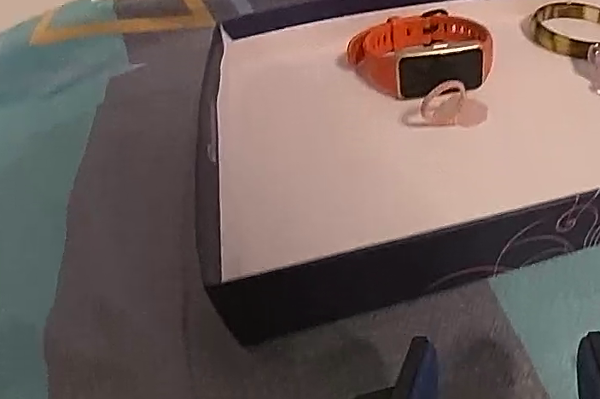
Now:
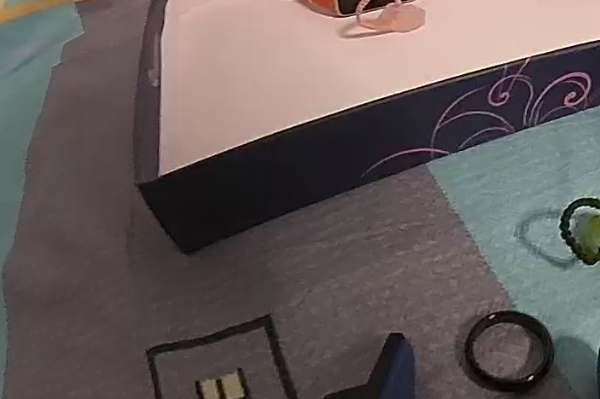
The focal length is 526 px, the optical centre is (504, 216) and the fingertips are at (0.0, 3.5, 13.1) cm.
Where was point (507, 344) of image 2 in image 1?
out of view
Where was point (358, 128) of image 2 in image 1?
[429, 249]
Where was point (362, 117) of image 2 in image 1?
[434, 241]
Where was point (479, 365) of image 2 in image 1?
out of view
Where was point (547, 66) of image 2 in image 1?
out of view
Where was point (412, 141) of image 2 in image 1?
[478, 261]
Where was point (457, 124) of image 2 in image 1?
[523, 246]
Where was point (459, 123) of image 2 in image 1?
[525, 245]
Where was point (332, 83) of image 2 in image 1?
[395, 186]
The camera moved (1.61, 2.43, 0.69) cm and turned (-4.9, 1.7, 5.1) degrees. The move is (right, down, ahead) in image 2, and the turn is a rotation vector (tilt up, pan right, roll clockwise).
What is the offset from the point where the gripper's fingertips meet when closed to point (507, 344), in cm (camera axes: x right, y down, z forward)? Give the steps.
Same point in image 1: out of view, so can't triangulate
Depth by eye ≈ 13.2 cm
Right of the camera = (x − centre x) × depth ÷ focal length = (507 − 504) × 13.2 ÷ 526 = 0.1 cm
Down from the camera = (y − centre y) × depth ÷ focal length = (344 − 216) × 13.2 ÷ 526 = 3.2 cm
Offset = (right, down, depth) − fingertips = (0.1, 3.2, 13.2) − (0.0, 3.5, 13.1) = (0.1, -0.3, 0.1) cm
Would closing now pinch that exact spot? yes
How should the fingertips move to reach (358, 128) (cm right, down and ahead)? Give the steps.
Same point in image 1: (429, 249)
Lens distortion: small
With the camera's turn undone = (429, 249) rotated by (4.9, -1.7, -5.1) degrees = (414, 211)
Shift in y = 211 − 128 = 83 px
Pixels from centre = 211 − 216 = -5 px
Depth = (focal length × move down − pixels from centre × move ahead) ÷ shift = (526 × 2.43 − (-5) × 0.69) ÷ 83 = (1278.18 − (-3.45)) ÷ 83 = 1281.63 ÷ 83 = 15.4 cm
Right of the camera ≈ -4.4 cm
Down from the camera ≈ -2.7 cm
Offset = (right, down, depth) − fingertips = (-4.4, -2.7, 15.4) − (0.0, 3.5, 13.1) = (-4.4, -6.2, 2.3) cm
Would closing now pinch that exact spot? no
